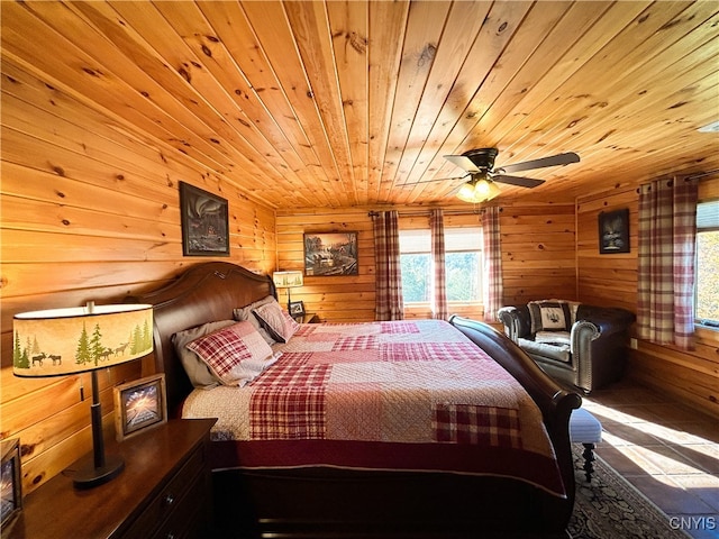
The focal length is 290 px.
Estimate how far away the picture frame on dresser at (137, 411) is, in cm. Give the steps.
Opposite edges: (163, 374), (117, 440)
Physical span ~ 38.4 cm
Span in the image = sqrt((163 - 117)**2 + (440 - 374)**2) = 80 px
Distance = focal length * physical span / span in the image = 290 * 38.4 / 80 = 139.2 cm
